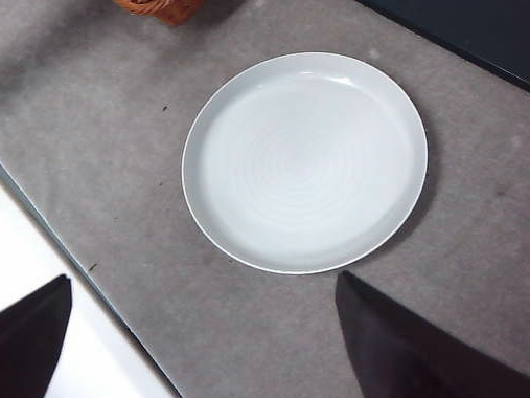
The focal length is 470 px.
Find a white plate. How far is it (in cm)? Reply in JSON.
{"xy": [305, 163], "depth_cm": 37.2}
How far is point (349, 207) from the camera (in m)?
0.347
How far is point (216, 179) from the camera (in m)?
0.391
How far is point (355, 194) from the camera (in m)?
0.349
